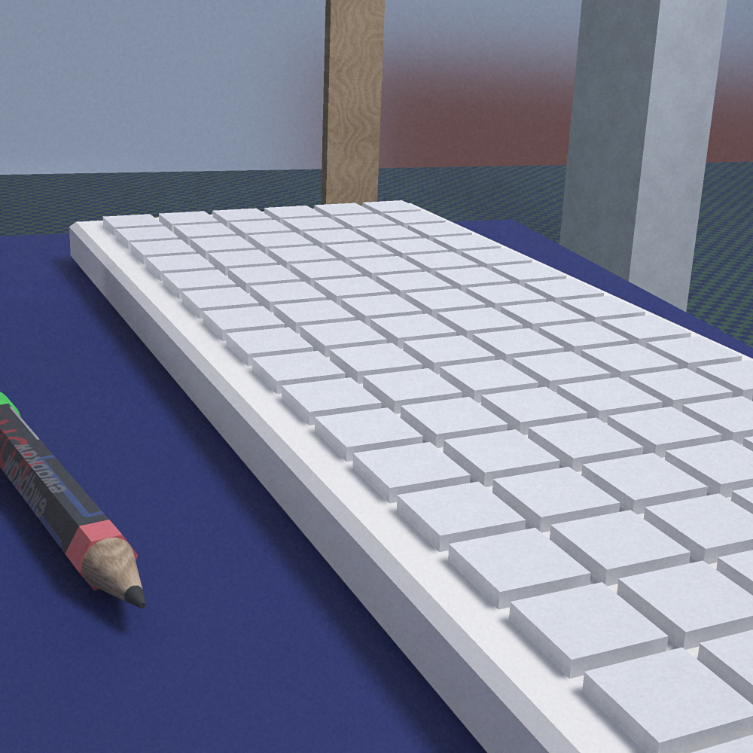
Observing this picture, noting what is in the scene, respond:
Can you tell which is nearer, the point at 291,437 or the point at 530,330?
the point at 291,437

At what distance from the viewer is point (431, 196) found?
4.30 meters

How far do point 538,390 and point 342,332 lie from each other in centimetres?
5.6

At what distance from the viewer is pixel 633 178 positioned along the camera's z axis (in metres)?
2.78

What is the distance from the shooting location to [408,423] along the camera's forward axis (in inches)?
9.58

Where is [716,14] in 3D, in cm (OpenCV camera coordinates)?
(75.9, -80.8, 266.9)

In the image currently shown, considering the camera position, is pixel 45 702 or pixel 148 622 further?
pixel 148 622

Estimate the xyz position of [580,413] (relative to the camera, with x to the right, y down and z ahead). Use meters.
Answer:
(0.042, 0.008, 0.246)

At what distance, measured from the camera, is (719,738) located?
148 millimetres

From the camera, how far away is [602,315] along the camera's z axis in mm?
312

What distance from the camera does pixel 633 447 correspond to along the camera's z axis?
230 mm

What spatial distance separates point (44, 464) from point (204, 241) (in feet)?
0.51

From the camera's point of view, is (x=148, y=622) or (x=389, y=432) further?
(x=389, y=432)

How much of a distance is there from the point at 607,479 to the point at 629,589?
0.04m

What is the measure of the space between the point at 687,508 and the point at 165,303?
0.535 feet

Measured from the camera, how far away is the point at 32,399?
287 mm

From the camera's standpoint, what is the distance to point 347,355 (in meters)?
0.28
